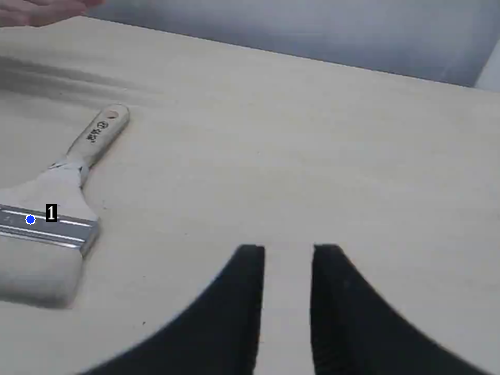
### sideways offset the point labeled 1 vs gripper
About 172mm left, I think.

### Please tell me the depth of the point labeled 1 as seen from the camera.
315mm from the camera.

